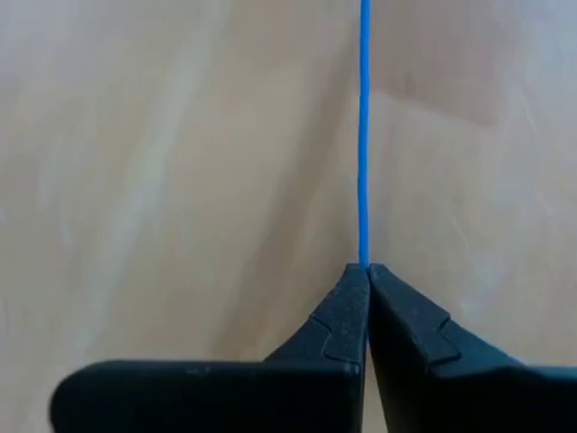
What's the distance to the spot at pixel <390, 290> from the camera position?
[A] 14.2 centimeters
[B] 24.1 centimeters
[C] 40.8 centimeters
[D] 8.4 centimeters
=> D
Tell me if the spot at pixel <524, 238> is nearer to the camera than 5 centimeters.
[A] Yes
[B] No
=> B
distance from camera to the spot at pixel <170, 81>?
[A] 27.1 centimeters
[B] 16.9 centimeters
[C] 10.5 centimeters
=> C
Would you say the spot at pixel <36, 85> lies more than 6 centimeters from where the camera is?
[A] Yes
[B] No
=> A
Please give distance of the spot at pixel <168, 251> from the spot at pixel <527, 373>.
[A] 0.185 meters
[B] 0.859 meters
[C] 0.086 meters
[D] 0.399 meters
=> C
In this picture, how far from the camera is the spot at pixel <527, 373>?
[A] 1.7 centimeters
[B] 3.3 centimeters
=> B
